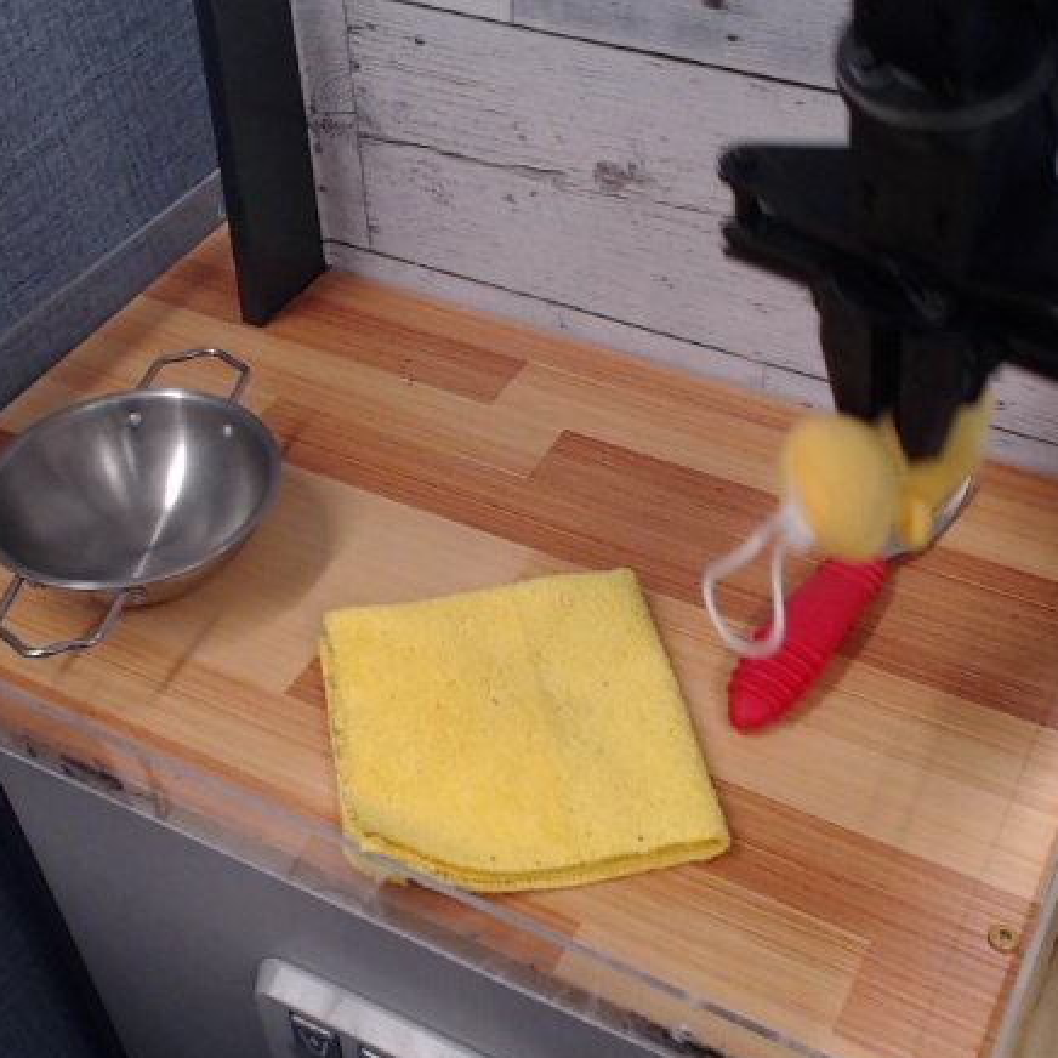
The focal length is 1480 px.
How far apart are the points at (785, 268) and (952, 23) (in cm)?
9.6
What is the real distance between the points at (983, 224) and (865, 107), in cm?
4.2
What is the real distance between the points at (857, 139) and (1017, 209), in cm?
4.5
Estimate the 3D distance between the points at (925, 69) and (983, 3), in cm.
1.9
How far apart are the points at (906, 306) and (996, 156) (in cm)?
5.1
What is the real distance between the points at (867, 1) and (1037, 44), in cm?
3.5
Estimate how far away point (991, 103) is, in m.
0.273
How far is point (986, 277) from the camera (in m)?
0.310
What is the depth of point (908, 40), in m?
0.272
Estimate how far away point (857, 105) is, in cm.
28.2
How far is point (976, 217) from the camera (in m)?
0.299
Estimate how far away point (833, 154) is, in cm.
33.7
